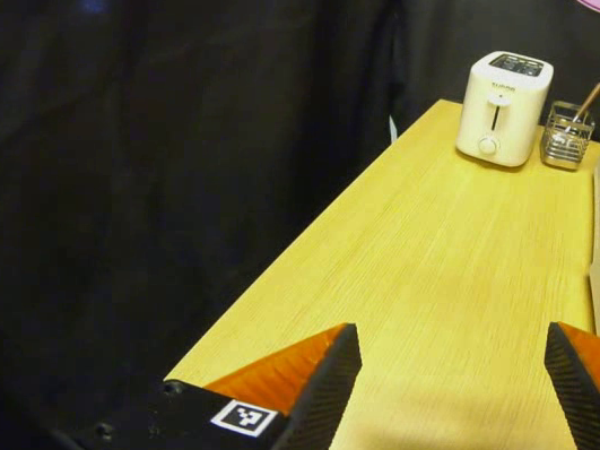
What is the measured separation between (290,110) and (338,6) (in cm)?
22.7

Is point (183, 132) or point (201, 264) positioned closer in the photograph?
point (183, 132)

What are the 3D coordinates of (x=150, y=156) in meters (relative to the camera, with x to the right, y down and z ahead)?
(-0.179, -0.076, 0.389)

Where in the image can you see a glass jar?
(568,136)

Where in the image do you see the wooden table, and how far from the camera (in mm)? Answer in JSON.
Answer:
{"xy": [433, 269], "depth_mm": 361}

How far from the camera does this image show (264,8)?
1.327 ft

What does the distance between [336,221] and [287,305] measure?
5.45 inches

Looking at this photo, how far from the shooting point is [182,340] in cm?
51.8

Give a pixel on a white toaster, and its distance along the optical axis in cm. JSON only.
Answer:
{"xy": [504, 107], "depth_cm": 42.3}

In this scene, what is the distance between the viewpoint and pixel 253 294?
35.8 cm

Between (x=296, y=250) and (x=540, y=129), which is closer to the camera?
(x=296, y=250)

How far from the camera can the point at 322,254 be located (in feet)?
1.283

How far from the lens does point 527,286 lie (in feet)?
1.066

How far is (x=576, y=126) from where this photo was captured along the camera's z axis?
0.438 meters

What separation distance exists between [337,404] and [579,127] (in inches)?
23.55

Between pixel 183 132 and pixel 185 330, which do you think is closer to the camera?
pixel 183 132

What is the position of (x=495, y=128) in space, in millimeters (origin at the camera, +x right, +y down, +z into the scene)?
(279, -160, 450)

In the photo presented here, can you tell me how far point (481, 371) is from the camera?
0.874 feet

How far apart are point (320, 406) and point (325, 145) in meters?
0.634

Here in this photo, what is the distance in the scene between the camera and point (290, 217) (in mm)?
645
